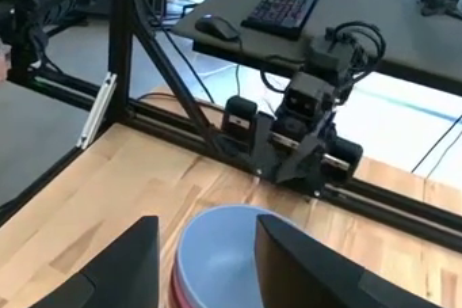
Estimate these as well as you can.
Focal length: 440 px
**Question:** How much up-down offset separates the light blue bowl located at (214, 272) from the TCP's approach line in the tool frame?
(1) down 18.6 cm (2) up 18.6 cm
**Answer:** 1

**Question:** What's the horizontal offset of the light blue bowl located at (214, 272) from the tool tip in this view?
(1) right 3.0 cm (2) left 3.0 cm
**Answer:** 1

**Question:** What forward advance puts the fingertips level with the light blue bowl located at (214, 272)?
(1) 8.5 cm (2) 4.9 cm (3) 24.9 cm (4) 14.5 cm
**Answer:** 3

